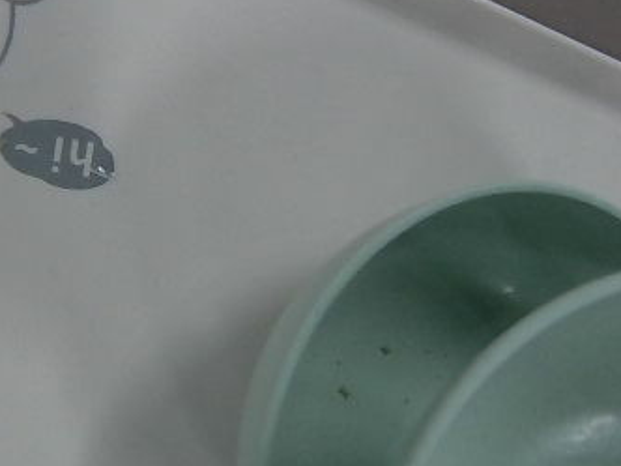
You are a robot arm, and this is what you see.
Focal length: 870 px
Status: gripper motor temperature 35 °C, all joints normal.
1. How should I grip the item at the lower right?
Pinch it gently by its rim and lift it straight up, keeping it level so the dark specks don't spill.
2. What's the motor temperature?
35 °C
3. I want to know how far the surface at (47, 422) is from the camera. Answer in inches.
Roughly 8.5 inches from the viewpoint.
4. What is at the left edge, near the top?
It is a grey printed speech bubble with an upside-down "hi ~" in it.
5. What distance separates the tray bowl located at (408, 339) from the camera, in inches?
Roughly 9.6 inches from the viewpoint.
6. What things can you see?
Two green bowl-like items, a pale printed tray
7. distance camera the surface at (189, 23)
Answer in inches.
Roughly 8.9 inches.
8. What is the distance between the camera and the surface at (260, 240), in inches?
I'd estimate 9.4 inches.
